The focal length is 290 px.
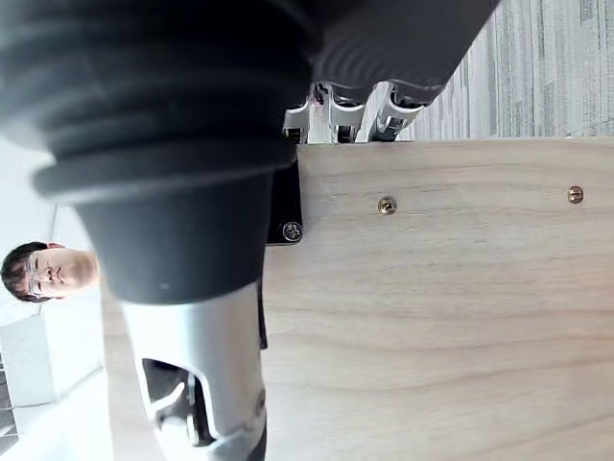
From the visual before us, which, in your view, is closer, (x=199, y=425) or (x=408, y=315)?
(x=199, y=425)

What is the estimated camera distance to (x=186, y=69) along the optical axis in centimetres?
4.2

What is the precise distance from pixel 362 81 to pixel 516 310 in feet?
0.53

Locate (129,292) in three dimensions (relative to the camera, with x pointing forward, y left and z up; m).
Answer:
(0.062, 0.036, -0.011)

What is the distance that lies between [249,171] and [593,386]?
0.23 m

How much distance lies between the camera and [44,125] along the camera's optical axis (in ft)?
0.16

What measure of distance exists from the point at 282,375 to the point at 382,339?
5.7 centimetres

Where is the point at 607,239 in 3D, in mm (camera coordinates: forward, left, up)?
(166, -180, 1)

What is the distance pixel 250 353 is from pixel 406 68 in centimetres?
8.4

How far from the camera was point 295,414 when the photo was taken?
153 mm

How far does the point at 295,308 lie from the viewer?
6.03 inches

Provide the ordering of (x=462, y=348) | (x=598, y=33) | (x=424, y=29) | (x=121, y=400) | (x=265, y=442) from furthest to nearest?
(x=598, y=33) > (x=462, y=348) > (x=121, y=400) > (x=265, y=442) > (x=424, y=29)

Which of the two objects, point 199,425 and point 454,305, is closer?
point 199,425

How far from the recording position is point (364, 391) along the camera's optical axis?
15.6 centimetres

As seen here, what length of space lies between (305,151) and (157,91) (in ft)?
0.36

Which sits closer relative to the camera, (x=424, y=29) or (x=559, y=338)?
(x=424, y=29)

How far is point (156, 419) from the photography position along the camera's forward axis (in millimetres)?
70

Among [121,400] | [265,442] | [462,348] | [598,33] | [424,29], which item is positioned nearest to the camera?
[424,29]

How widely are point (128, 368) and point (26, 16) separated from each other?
0.13 meters

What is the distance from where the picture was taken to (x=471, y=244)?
0.17 metres

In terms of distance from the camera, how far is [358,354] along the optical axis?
156 millimetres

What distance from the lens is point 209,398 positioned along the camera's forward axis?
0.07 meters

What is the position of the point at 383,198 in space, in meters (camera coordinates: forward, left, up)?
(0.155, -0.045, 0.023)
